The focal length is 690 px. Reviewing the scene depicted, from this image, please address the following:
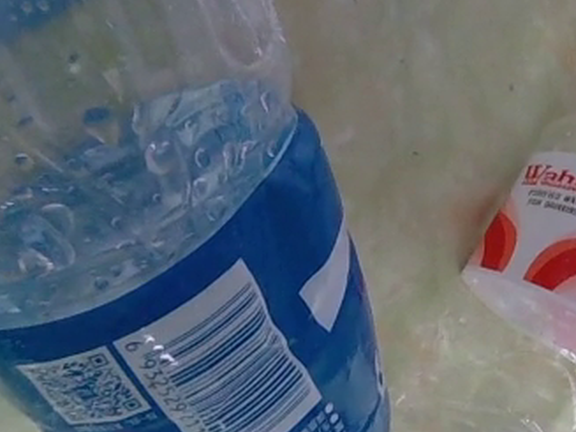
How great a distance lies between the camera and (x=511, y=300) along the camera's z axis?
0.20 metres

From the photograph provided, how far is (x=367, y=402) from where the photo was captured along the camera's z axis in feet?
0.42

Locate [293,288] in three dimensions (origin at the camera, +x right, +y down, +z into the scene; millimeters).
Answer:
(1, 11, 110)

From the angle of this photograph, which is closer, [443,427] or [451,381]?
[443,427]

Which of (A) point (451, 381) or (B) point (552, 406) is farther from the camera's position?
(A) point (451, 381)

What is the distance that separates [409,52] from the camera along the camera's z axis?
19.4cm

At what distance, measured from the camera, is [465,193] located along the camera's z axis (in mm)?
224

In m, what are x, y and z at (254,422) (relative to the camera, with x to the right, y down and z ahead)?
(-0.005, 0.032, 0.110)

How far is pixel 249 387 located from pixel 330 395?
0.02m

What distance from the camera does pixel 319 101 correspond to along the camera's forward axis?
0.18 meters

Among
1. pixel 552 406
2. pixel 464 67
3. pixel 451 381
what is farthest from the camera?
pixel 451 381

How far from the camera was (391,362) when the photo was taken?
0.22 metres

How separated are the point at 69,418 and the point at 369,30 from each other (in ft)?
0.41

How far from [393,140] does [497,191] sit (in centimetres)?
5.6

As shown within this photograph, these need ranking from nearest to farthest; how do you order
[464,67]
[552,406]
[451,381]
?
1. [552,406]
2. [464,67]
3. [451,381]

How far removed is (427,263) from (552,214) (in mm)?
43

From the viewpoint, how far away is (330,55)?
17.9cm

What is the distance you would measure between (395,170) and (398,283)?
0.121 ft

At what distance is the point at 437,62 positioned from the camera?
0.20 metres

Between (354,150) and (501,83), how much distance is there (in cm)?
6.4

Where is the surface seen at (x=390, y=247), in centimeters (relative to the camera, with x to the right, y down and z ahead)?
(3.1, 1.0, 20.9)

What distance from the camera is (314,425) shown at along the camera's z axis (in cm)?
11.7
